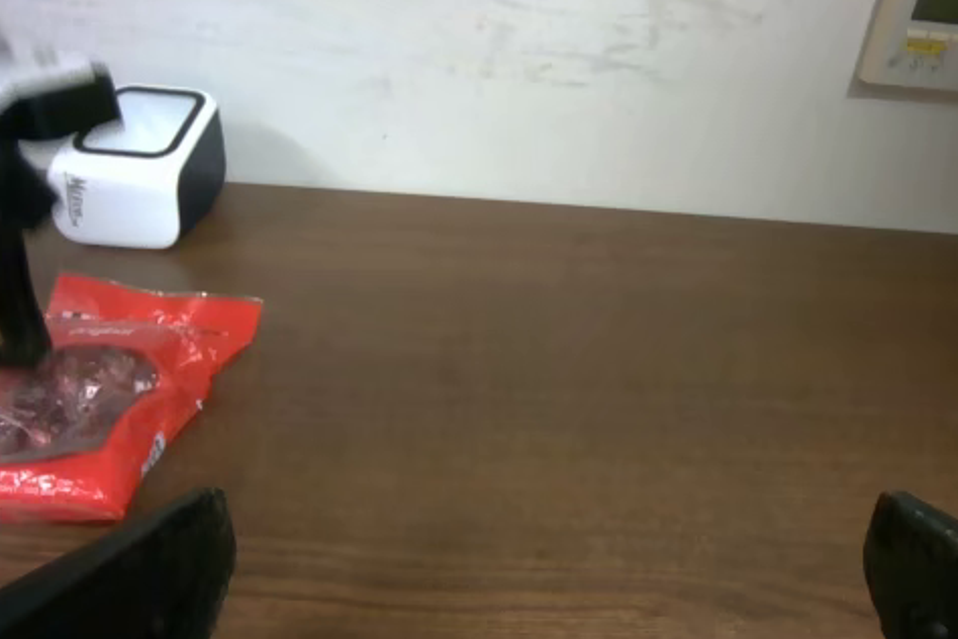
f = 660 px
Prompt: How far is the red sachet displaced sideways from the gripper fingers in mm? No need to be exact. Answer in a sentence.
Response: My estimate is 215mm to the left.

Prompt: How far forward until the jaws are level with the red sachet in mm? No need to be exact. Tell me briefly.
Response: 166mm forward.

